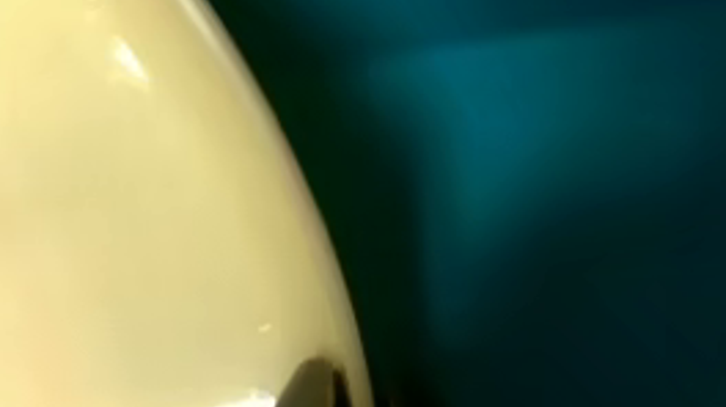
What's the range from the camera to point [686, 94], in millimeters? The camera is 89 mm from point [686, 94].
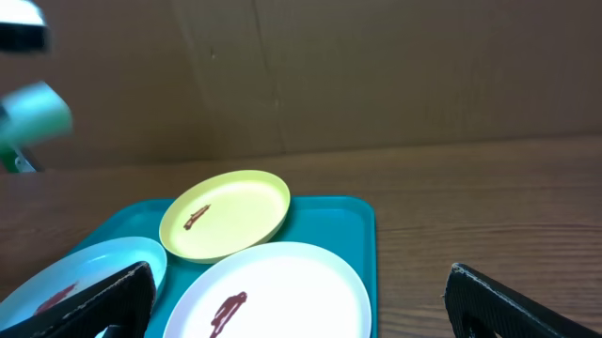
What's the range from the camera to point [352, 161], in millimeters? The camera is 573 mm from point [352, 161].
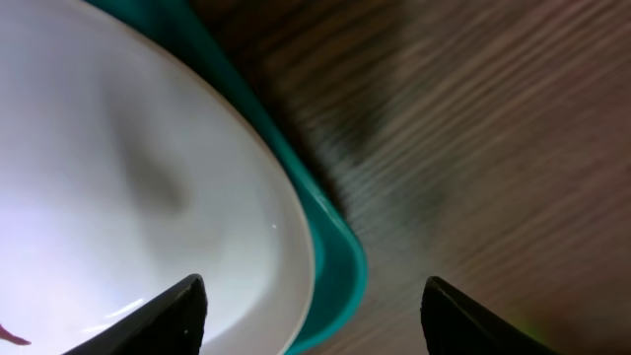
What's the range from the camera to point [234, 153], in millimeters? The camera is 106 mm from point [234, 153].
